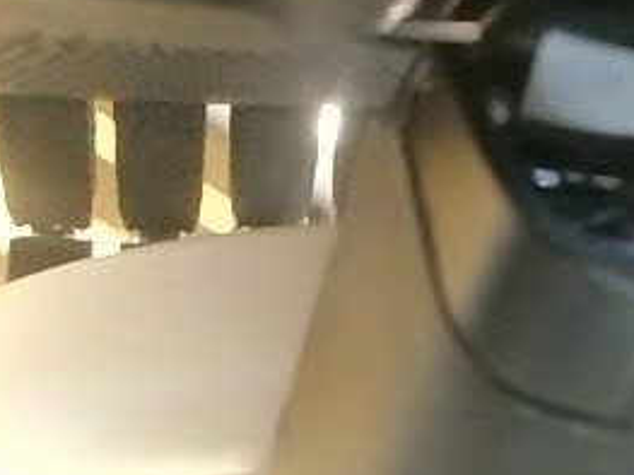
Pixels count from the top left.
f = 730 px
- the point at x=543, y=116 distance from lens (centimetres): 6.2
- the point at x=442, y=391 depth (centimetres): 6.0
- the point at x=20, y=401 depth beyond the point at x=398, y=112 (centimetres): 2.9
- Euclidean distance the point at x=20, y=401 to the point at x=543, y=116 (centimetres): 7.9
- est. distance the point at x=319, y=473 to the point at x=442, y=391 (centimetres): 2.4
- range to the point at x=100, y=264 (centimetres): 10.1
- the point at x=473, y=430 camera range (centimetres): 6.1
